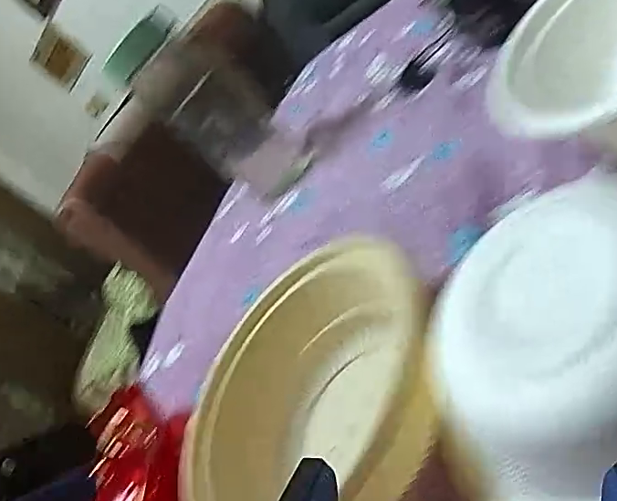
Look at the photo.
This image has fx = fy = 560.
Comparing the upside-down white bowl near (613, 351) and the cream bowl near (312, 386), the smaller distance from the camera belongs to the upside-down white bowl.
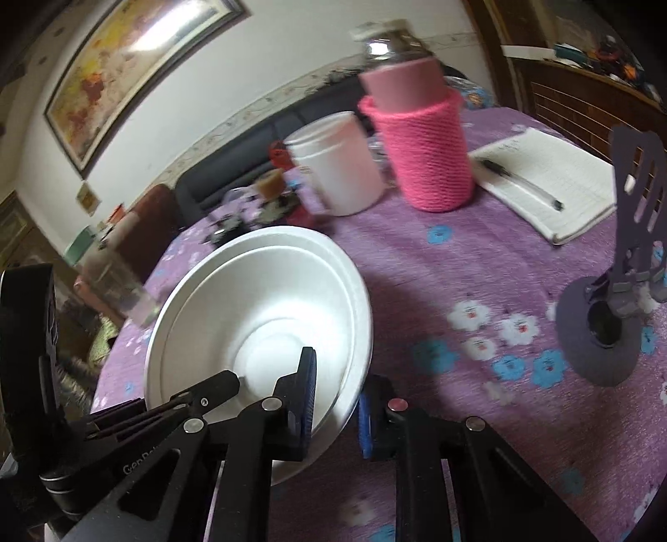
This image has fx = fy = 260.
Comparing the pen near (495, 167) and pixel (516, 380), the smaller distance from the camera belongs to pixel (516, 380).
